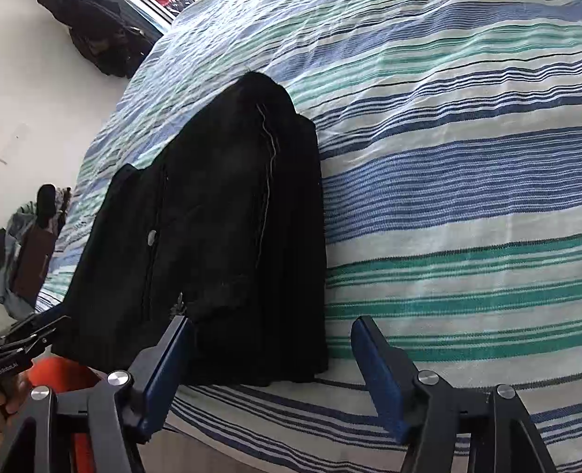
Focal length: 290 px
Measured from the camera, the closer of the spot at pixel (92, 172) and the spot at pixel (152, 58) is the spot at pixel (92, 172).
The distance from the spot at pixel (152, 25) to the spot at pixel (192, 19) is 1611 mm.
The distance between the camera and the spot at pixel (192, 19) comes out to 996 mm.
The additional distance from the camera to the spot at pixel (134, 70), beyond the spot at pixel (362, 207), is 1827 mm.
